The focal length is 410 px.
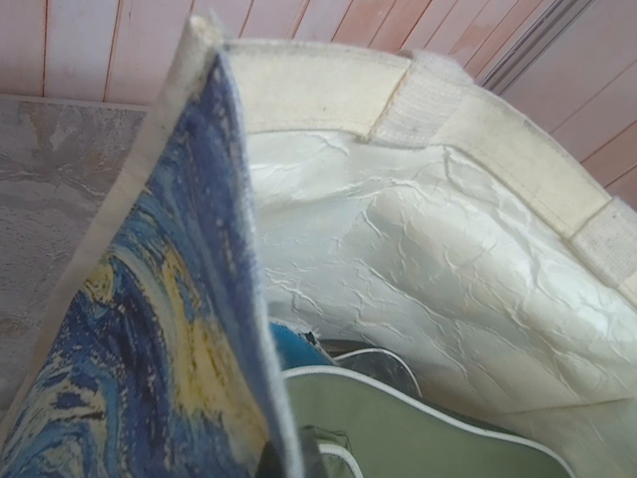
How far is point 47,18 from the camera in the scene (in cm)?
37.2

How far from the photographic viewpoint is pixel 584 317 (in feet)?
0.74

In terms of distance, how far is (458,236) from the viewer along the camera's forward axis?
221 mm

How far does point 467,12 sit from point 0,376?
714mm

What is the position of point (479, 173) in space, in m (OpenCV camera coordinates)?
(0.072, -0.028, 0.192)

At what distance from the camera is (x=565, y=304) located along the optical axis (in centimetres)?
22.6

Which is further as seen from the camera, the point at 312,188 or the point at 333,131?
the point at 312,188

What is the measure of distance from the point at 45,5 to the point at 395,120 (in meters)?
0.39

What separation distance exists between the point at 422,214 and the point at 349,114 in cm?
8.8

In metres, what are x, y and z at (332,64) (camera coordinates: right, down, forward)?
(0.004, -0.051, 0.127)

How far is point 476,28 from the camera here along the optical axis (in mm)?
678

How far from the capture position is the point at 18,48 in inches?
14.97

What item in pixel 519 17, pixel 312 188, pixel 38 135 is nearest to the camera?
pixel 312 188

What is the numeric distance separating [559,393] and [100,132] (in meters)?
0.45

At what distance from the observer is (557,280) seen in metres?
0.22

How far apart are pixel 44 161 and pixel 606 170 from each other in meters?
0.83

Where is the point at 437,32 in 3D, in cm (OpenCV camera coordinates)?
(18.2, -30.2, 64.3)

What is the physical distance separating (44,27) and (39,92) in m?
0.07

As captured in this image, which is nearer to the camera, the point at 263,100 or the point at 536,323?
the point at 263,100

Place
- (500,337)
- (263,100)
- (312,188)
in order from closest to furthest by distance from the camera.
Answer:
(263,100) < (312,188) < (500,337)

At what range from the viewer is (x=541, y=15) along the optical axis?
72.3 centimetres

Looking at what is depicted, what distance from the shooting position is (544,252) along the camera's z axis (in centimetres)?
21.2

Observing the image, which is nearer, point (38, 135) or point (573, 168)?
point (573, 168)
